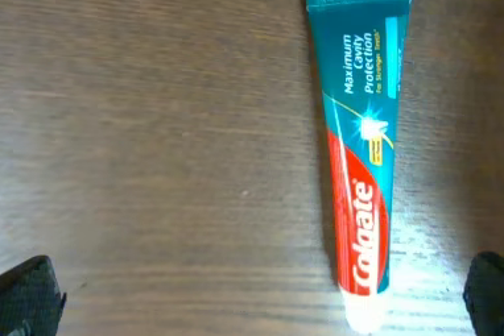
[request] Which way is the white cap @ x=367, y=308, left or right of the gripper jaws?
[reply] right
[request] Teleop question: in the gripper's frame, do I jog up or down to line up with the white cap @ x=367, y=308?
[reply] down
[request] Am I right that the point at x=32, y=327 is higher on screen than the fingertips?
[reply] no
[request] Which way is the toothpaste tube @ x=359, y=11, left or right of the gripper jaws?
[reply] right
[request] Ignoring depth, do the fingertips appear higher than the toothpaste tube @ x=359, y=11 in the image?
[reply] no
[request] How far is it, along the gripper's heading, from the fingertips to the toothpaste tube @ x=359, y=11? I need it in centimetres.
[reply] 7.4
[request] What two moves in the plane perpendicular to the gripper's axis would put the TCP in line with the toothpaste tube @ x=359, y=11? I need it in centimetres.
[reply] right: 3.1; up: 4.4
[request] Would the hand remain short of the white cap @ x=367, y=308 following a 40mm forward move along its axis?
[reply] yes
